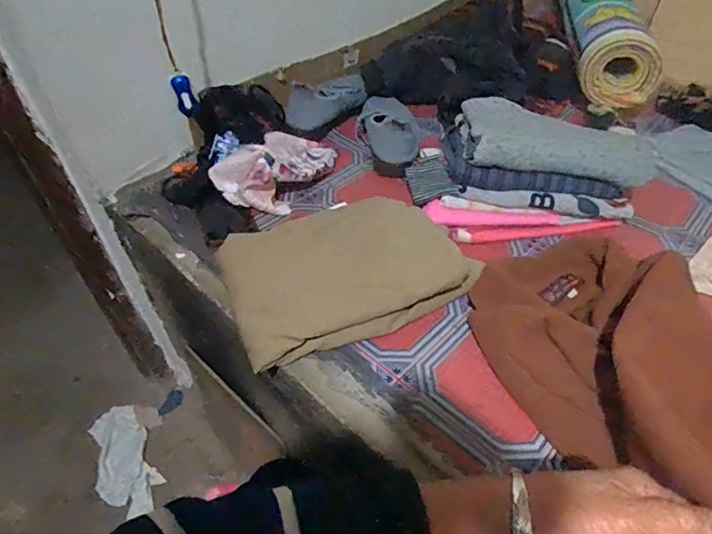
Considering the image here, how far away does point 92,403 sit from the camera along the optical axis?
1.16 meters

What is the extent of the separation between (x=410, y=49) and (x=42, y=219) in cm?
77.7

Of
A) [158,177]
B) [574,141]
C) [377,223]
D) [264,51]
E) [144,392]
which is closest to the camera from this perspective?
[377,223]

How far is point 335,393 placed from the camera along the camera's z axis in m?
0.53

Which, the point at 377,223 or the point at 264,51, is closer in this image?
the point at 377,223

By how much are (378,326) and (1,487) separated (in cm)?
100.2

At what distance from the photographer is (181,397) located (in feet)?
3.85

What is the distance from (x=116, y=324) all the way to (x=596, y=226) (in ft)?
3.22

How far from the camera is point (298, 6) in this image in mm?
1116

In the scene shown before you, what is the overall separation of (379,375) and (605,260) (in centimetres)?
34.7

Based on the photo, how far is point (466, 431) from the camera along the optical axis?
0.50 m

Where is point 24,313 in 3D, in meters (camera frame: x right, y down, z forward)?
(-0.690, 0.097, 0.983)

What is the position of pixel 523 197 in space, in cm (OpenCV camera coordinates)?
(25.8, -10.7, 72.6)

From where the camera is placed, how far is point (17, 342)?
1017mm

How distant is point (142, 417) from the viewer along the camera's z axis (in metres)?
1.13

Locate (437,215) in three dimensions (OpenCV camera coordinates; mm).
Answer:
(123, -78, 714)

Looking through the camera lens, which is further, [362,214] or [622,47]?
[622,47]

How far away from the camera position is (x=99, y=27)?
648 millimetres

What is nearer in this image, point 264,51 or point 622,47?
point 622,47

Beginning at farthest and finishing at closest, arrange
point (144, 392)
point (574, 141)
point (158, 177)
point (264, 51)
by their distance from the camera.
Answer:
point (144, 392) > point (264, 51) > point (158, 177) > point (574, 141)

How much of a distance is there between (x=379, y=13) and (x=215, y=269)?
1124 mm

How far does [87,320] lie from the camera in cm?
104.5

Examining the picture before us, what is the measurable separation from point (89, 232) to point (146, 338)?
0.33 meters
